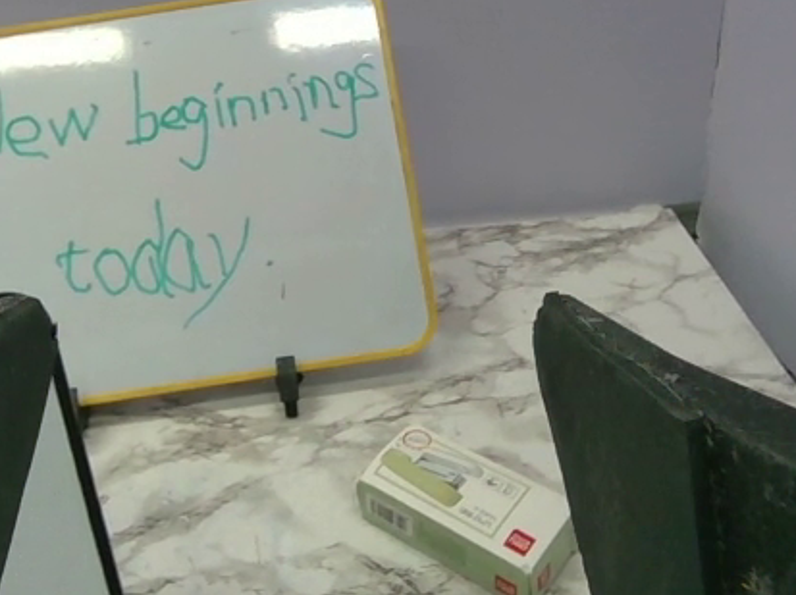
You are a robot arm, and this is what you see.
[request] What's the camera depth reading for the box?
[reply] The box sits about 45.4 centimetres away.
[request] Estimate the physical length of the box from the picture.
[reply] Around 11.5 centimetres, longest side.
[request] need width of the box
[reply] roughly 6.1 centimetres
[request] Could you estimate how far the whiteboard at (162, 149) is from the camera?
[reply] Its depth is about 60.1 centimetres.
